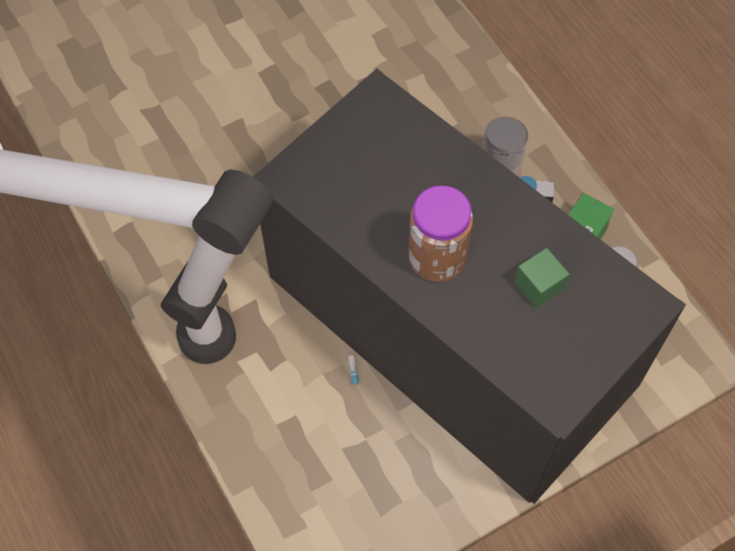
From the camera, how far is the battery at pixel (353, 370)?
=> 1.70 metres
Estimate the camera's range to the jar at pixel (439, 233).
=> 1.36 metres
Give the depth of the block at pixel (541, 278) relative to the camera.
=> 1.42 metres
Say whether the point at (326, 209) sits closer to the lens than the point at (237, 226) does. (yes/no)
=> No
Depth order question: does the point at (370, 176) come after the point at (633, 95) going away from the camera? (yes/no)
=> No
